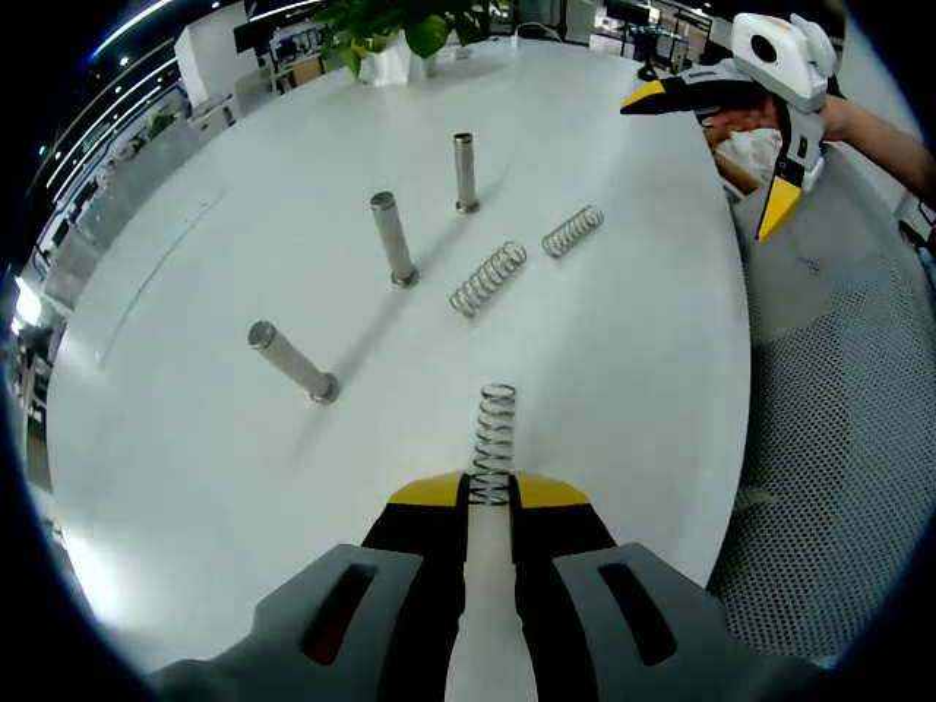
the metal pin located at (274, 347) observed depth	9.5 cm
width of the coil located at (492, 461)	1.6 cm
